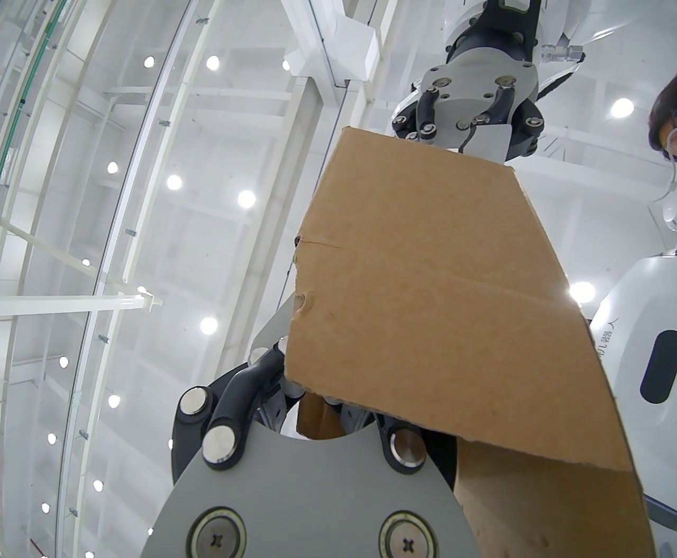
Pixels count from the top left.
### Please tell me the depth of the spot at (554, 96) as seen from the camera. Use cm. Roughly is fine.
237 cm

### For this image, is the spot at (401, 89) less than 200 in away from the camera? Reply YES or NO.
YES

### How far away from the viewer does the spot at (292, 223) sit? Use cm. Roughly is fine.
304 cm

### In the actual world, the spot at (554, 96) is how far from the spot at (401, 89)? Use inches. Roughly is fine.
65 in

